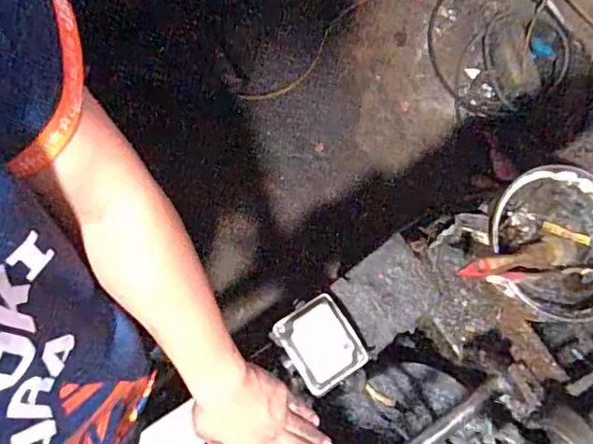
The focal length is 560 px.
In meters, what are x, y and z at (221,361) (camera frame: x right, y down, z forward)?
(-0.064, 0.119, 0.474)

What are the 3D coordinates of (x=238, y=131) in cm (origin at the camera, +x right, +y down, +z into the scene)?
(-15.1, -23.7, 144.8)

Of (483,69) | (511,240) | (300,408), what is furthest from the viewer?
(483,69)

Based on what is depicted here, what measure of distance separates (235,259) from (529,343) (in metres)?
0.834

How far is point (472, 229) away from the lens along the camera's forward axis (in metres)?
0.648

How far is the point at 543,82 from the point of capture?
4.832 feet

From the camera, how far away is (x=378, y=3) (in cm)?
154.0

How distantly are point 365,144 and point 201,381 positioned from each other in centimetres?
109.6

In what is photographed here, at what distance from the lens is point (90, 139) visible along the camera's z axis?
344 millimetres

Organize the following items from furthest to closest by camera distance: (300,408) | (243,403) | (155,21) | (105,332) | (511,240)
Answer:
(155,21), (511,240), (300,408), (243,403), (105,332)

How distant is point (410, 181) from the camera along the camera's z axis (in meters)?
1.458

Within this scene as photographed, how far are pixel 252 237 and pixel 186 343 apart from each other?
96.4cm

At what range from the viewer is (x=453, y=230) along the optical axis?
2.214ft

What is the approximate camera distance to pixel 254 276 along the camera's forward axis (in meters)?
1.388

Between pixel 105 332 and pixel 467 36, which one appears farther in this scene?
pixel 467 36

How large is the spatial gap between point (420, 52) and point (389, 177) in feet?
1.211

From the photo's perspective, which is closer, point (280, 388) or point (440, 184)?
point (280, 388)

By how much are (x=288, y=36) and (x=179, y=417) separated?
1.110m

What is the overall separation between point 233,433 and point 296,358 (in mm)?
101

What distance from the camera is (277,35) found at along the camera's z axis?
1469mm

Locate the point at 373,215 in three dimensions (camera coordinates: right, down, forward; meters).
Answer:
(0.199, -0.018, 1.444)

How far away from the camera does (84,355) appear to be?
380mm

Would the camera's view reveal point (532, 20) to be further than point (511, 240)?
Yes
